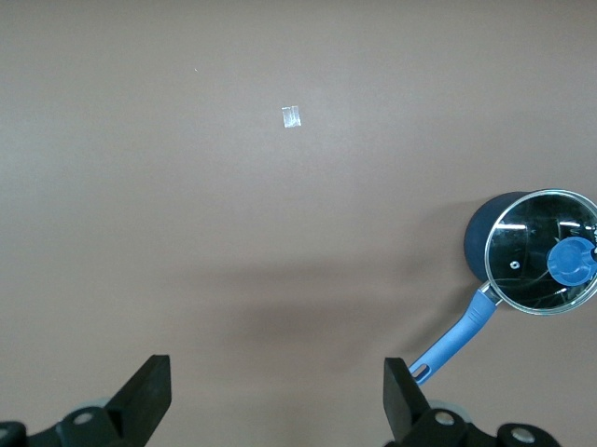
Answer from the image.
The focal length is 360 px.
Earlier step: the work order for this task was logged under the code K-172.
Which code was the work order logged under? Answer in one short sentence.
The work order was logged under K-172.
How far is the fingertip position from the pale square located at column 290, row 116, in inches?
That's about 17.5 inches.
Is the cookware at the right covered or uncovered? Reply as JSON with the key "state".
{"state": "covered"}
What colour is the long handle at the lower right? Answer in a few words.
Light blue
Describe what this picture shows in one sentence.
A dark blue pan with a glass lid and a blue handle sits at the right of a plain beige-grey surface, with a small shiny pale piece farther up and two black gripper fingers at the bottom edge.
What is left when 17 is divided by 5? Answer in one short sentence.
The remainder is 2.
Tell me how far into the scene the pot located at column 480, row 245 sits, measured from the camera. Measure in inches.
Approximately 19.4 inches.
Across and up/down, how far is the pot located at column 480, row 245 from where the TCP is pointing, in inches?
10.1 inches right and 0.4 inches up to line up with the pot located at column 480, row 245.
